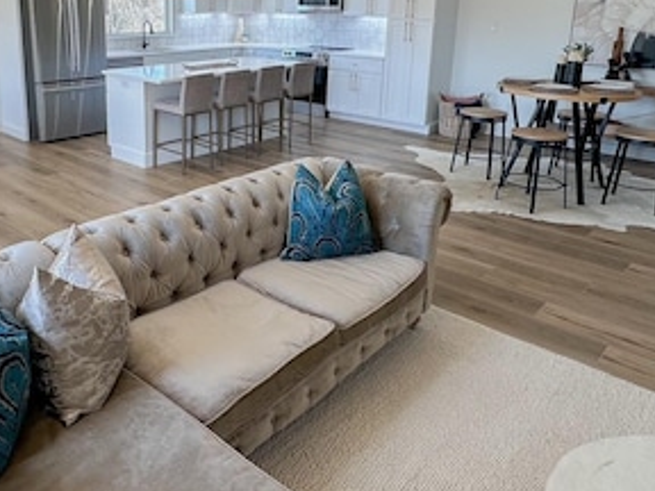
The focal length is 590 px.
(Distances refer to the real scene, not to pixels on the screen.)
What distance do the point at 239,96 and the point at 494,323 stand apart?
3.25m

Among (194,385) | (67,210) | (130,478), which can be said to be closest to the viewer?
(130,478)

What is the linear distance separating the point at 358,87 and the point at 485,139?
65.7 inches

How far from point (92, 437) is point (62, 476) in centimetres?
13

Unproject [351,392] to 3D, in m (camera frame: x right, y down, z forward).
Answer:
(0.06, 0.56, 2.59)

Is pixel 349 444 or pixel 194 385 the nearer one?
pixel 194 385

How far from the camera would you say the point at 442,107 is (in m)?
7.07

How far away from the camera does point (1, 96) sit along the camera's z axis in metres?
6.06

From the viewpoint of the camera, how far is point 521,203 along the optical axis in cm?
496

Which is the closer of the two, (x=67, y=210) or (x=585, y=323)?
(x=585, y=323)

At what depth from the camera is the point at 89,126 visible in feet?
20.3

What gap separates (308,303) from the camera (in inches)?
91.9

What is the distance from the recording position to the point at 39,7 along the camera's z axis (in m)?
5.35

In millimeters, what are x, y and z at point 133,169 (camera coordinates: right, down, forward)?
(-1804, -705, 5146)

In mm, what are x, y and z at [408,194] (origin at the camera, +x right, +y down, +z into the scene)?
(343, -262, 2837)

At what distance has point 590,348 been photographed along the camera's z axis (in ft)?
10.2

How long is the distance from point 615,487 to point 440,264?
7.17 ft

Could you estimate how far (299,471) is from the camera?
217cm

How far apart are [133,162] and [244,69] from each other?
1387 millimetres

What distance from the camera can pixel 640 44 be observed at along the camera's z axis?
604cm

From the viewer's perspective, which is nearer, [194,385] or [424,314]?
[194,385]

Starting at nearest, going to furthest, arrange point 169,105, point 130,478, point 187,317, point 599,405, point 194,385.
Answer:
1. point 130,478
2. point 194,385
3. point 187,317
4. point 599,405
5. point 169,105

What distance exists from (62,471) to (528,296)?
272 centimetres
